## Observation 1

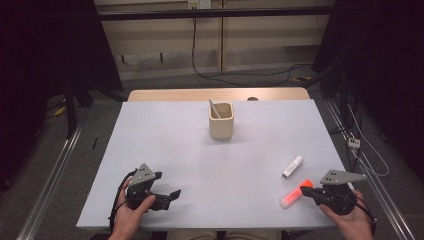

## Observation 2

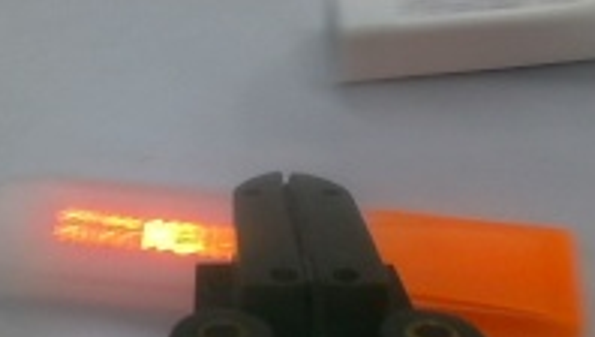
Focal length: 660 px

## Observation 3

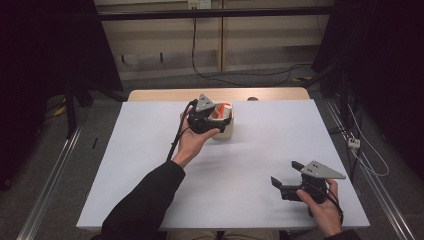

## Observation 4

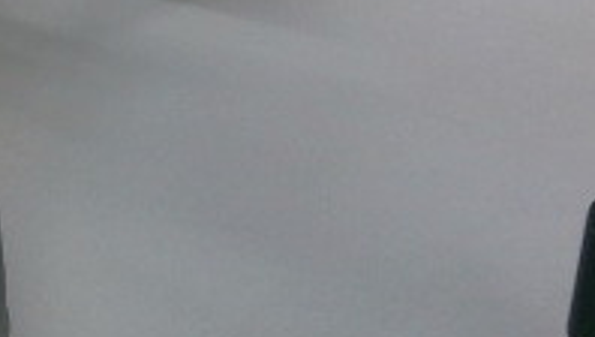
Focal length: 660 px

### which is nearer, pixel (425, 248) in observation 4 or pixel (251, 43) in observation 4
pixel (425, 248) in observation 4

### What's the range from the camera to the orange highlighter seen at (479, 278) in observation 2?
12.7 cm

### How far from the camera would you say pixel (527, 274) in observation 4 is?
17.3 cm

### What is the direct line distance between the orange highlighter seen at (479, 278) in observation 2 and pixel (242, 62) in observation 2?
7.8 cm

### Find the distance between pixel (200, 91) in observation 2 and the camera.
16.0 cm

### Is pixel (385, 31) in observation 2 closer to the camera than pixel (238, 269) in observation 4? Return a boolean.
true

